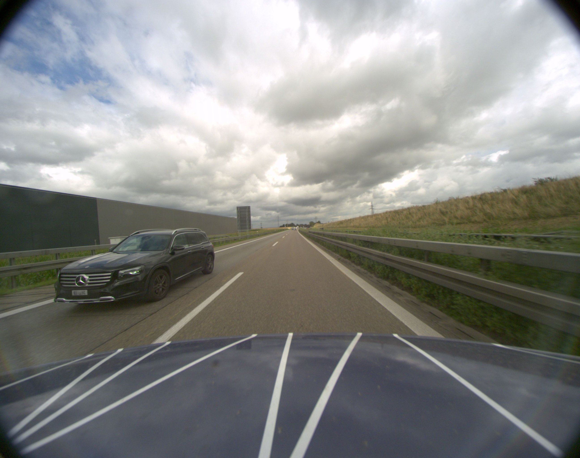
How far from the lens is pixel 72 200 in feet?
173

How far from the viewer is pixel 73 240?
172ft

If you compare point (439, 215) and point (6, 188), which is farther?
point (6, 188)

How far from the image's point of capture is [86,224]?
2204 inches

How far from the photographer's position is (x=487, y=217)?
24779 mm

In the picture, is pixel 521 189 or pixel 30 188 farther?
pixel 30 188

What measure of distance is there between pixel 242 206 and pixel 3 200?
1815 inches

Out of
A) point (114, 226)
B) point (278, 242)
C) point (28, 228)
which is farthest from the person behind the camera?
point (114, 226)

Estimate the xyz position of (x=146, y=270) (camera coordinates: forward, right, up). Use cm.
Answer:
(444, -316, -85)

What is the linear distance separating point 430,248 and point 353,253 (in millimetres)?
4080

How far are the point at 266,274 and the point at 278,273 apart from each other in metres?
0.48

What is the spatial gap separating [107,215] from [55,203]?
13432mm

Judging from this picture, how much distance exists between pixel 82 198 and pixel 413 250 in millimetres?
78501

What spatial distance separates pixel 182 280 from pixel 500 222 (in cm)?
3114

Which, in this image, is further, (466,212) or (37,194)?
(37,194)

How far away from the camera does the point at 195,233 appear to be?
23.8 ft

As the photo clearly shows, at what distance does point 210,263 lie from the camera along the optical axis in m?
7.53

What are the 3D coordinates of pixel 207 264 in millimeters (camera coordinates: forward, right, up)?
(7361, -3041, -1206)

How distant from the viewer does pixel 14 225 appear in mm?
41775

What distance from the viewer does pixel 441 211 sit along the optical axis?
35.1 metres

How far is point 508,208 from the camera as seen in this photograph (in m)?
23.3

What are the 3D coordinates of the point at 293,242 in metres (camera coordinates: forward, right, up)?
(22.51, 0.21, -1.30)

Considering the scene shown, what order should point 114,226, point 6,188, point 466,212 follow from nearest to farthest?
point 466,212, point 6,188, point 114,226
